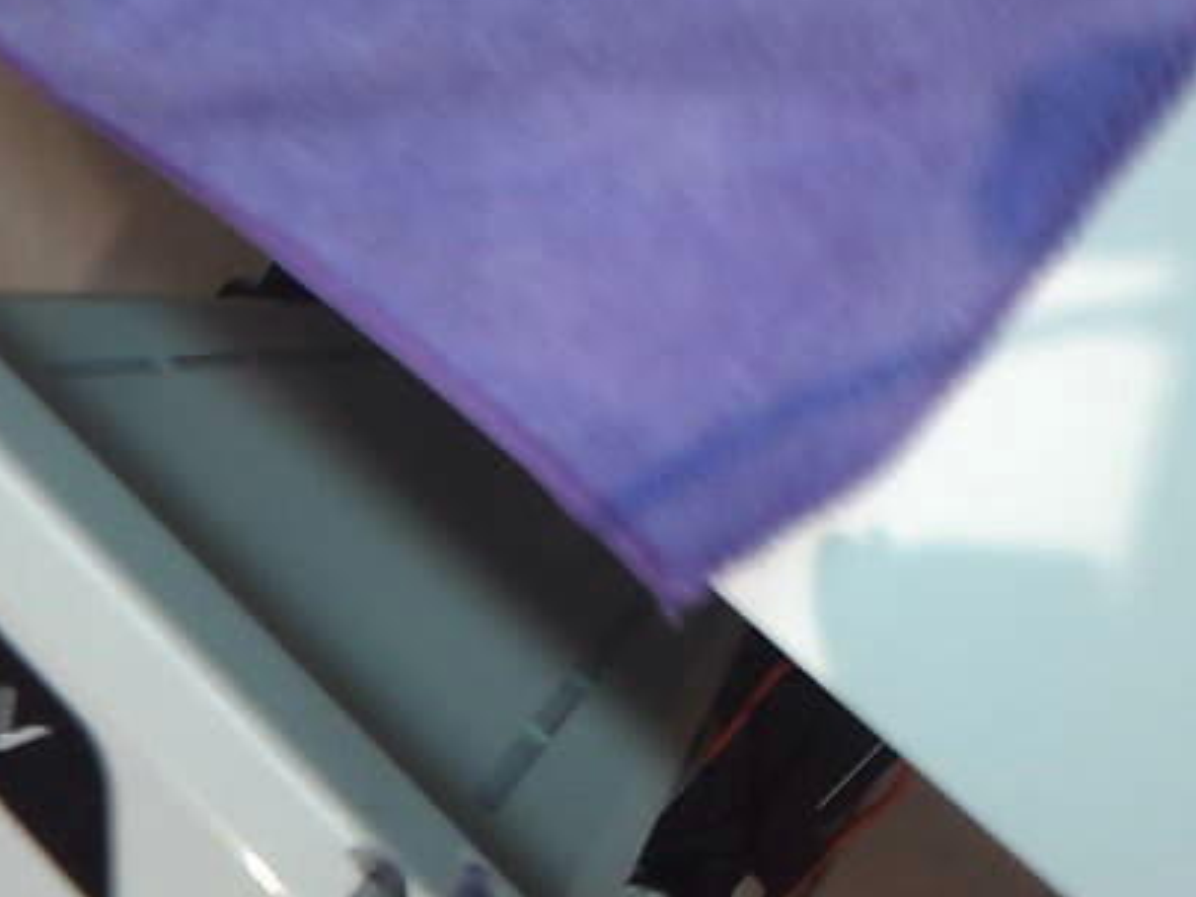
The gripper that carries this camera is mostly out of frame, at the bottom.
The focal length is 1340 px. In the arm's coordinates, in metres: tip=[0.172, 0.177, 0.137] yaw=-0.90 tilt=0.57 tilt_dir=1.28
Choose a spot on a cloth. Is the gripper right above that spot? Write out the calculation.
Cloth: at (664, 28)
Going straight down, the gripper lands at: (757, 552)
Error right in the image ≈ -0.016 m
Error up in the image ≈ 0.074 m
Image right, in the arm's axes = (cos(yaw), sin(yaw)) = (cos(-0.90), sin(-0.90)) = (0.622, -0.783)
Image up, in the arm's axes = (-sin(yaw), cos(yaw)) = (0.783, 0.622)
Move = error right × image right + error up × image up = -0.016 × (0.622, -0.783) + 0.074 × (0.783, 0.622) = (0.048, 0.059) m
Target = tip + move = (0.172, 0.177) + (0.048, 0.059) = (0.220, 0.236) m
Length of the move = √(0.048² + 0.059²) = 0.076 m
Lined up (within 0.02 m)? 0.076 ≥ 0.02, so no
